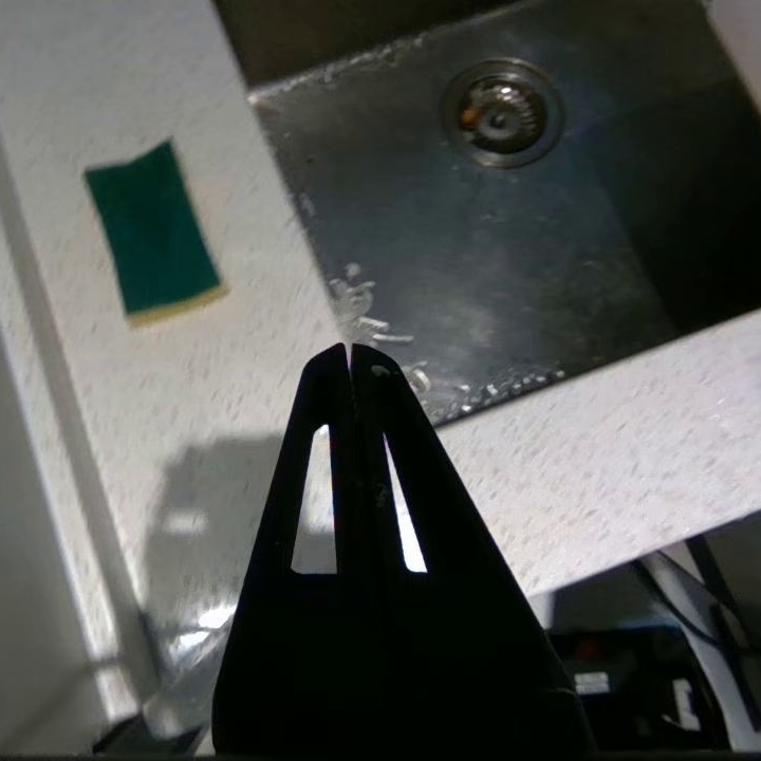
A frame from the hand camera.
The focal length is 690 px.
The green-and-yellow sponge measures 57 millimeters across.
